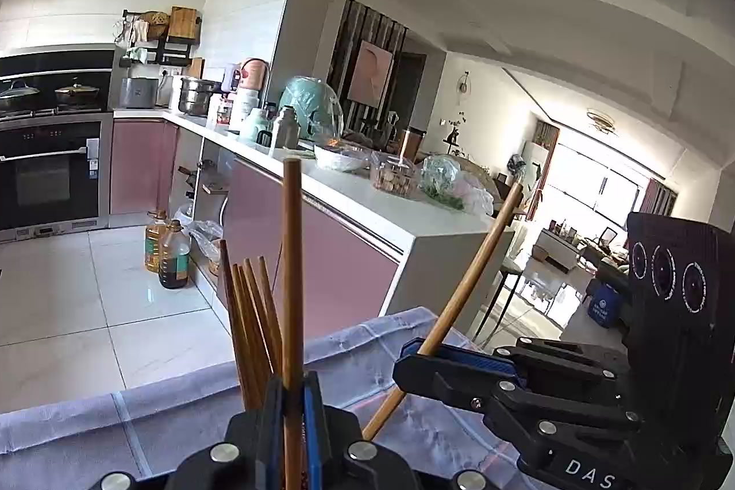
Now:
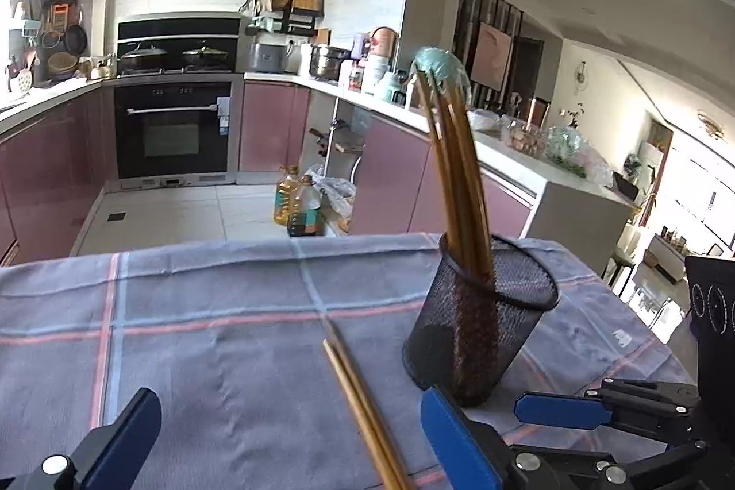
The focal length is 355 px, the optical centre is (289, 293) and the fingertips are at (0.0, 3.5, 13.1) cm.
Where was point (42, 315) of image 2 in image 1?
out of view
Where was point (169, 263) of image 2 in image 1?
[9, 440]
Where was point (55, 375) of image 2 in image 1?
out of view
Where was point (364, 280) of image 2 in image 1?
[192, 434]
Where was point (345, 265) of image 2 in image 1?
[174, 420]
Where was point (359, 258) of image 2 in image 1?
[187, 408]
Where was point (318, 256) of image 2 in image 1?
[144, 415]
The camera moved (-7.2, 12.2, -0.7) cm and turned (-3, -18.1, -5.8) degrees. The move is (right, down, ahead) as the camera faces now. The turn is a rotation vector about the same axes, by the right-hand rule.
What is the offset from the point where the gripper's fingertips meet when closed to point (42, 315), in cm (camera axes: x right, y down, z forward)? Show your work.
Same point in image 1: out of view, so can't triangulate
Estimated depth ~ 23.9 cm
Right of the camera ~ -20.3 cm
Down from the camera ~ 1.8 cm
From the fingertips = (right, down, depth) - fingertips = (-20.3, 1.8, 23.9) - (0.0, 3.5, 13.1) = (-20.3, -1.7, 10.8) cm
If I closed now, would that point be between the fingertips? no
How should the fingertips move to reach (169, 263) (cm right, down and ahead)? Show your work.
Same point in image 1: (9, 440)
Lens distortion: too large to triangulate
Estimated depth ~ 30.2 cm
Right of the camera ~ -10.7 cm
Down from the camera ~ -2.7 cm
From the fingertips = (right, down, depth) - fingertips = (-10.7, -2.7, 30.2) - (0.0, 3.5, 13.1) = (-10.7, -6.2, 17.1) cm
If I closed now, would that point be between the fingertips? no
